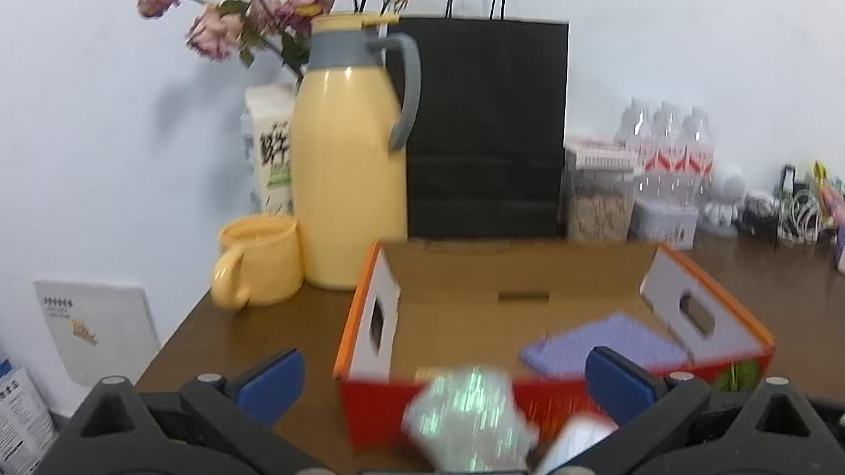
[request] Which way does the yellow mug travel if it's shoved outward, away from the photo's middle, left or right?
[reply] left
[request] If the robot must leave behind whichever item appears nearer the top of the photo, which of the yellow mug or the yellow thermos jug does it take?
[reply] the yellow mug
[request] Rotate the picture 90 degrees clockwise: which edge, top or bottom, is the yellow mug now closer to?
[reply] top
